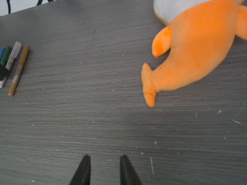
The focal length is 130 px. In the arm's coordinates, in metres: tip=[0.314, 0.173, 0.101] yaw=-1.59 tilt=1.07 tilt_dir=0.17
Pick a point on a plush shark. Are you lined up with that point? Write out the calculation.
Plush shark: at (200, 38)
Where the gripper would land if it went straight down: (128, 167)
Offset right in the picture ≈ 0.111 m
Offset up in the picture ≈ 0.119 m
Picture right, in the arm's axes = (cos(yaw), sin(yaw)) = (cos(-1.59), sin(-1.59)) = (-0.019, -1.000)
Picture up, in the arm's axes = (-sin(yaw), cos(yaw)) = (1.000, -0.019)
Move = offset right · picture right + offset up · picture up = 0.111 · (-0.019, -1.000) + 0.119 · (1.000, -0.019) = (0.117, -0.113) m
Target = tip + move = (0.314, 0.173) + (0.117, -0.113) = (0.431, 0.060) m
Length of the move = √(0.117² + (-0.113)²) = 0.163 m
Lined up (within 0.02 m)? 0.163 ≥ 0.02, so no
